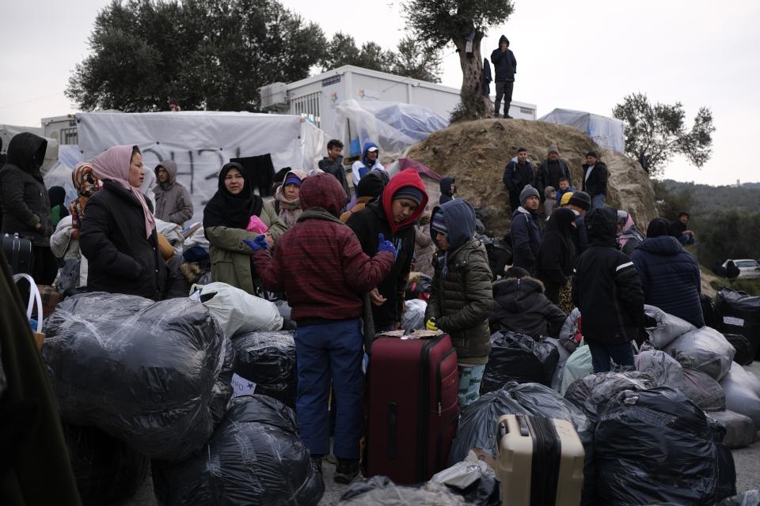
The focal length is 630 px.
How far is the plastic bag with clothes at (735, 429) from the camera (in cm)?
485.9
